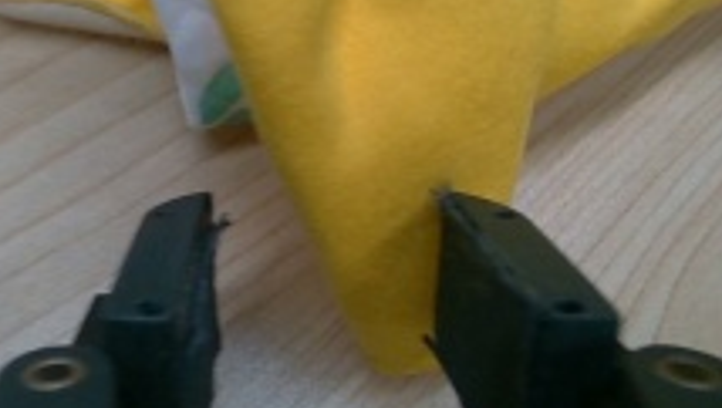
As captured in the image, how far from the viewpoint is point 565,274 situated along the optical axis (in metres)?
0.078

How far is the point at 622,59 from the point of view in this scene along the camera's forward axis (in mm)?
166

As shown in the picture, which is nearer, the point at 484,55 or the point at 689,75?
the point at 484,55

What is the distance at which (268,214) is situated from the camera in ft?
0.432

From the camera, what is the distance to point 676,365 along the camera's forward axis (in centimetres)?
7.3

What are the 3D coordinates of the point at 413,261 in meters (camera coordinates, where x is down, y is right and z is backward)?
(0.008, 0.006, -0.098)

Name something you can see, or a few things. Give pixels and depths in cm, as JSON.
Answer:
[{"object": "garment", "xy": [399, 112], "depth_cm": 9.7}]

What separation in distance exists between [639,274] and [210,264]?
3.33 inches

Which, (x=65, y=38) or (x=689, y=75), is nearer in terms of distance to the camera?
(x=65, y=38)

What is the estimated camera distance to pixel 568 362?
7.3cm

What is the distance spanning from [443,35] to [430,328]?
0.132ft

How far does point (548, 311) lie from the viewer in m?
0.072

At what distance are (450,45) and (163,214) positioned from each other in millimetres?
45

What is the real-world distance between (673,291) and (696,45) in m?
0.061

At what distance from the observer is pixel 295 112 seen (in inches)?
3.96

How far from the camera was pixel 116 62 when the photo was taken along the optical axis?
5.50 inches

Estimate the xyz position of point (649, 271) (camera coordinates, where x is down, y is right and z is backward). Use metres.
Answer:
(0.012, 0.052, -0.143)

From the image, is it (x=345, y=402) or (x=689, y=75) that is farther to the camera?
(x=689, y=75)
